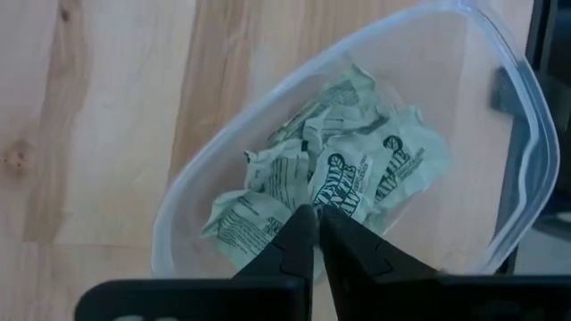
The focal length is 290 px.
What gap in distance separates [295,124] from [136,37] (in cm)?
7.1

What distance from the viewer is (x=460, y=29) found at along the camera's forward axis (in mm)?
153

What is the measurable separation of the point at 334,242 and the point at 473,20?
0.493 ft

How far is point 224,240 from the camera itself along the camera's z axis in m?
0.115

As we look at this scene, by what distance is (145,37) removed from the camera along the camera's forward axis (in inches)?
4.38

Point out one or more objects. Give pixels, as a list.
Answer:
- clear round bin (500, 116)

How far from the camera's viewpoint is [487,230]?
16.4cm

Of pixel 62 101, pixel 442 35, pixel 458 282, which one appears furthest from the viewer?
pixel 442 35

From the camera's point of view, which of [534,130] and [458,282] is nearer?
[458,282]

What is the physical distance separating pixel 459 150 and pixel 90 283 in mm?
183

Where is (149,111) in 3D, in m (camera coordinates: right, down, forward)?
(-0.054, -0.020, 0.113)

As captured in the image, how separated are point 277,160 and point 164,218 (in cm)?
5.1

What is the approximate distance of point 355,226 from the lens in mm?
85

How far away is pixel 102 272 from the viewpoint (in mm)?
111

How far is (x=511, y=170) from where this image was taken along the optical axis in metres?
0.167

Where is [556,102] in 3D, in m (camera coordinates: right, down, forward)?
(0.159, -0.036, 0.170)

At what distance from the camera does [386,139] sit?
0.119 meters

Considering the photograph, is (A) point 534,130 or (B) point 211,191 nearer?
(B) point 211,191
